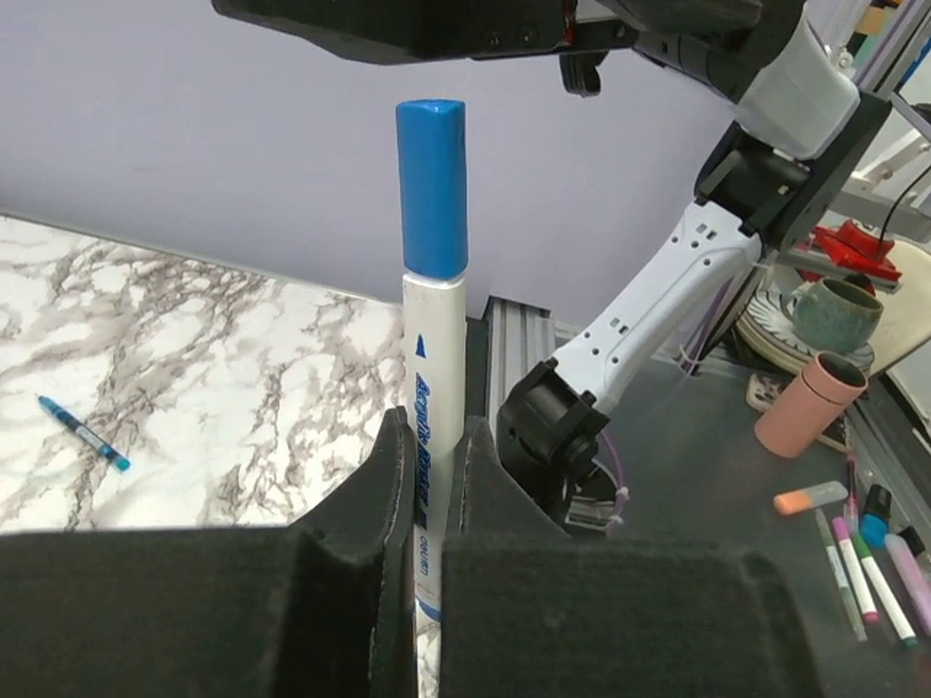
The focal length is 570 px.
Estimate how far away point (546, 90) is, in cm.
64.4
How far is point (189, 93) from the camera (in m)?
0.658
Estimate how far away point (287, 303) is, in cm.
71.8
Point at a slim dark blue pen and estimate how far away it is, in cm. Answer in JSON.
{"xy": [53, 407], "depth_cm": 51.8}
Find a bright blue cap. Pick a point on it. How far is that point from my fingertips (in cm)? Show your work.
Where the fingertips would meet: pixel (445, 427), depth ≈ 14.9 cm
Bright blue cap: pixel (431, 124), depth ≈ 9.5 cm
Forward = object depth − fingertip depth = 9.5 − 14.9 = -5.4 cm
Right of the fingertips ≈ 0.0 cm
Down from the fingertips ≈ -5.8 cm
Total distance = √(forward² + right² + down²) = √((-5.4)² + 0.0² + (-5.8)²) = 7.9 cm
